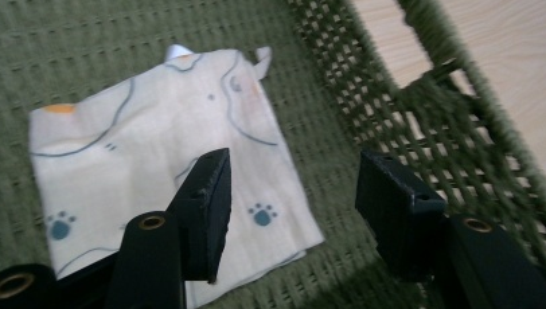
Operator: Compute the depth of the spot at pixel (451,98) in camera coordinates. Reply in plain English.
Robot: From the viewpoint of this photo, the spot at pixel (451,98) is 5.6 inches away.
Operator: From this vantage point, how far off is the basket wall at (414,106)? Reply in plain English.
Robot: The estimated depth of the basket wall at (414,106) from the camera is 6.5 inches.
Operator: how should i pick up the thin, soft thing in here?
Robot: pinch it gently by an edge or a fold and lift slowly so it doesn't snag on the weave.
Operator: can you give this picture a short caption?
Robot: paw print cloth in a green woven basket
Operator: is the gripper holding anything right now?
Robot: no, its jaws are open and don't seem to be gripping anything.
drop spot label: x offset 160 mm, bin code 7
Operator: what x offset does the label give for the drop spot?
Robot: 160 mm
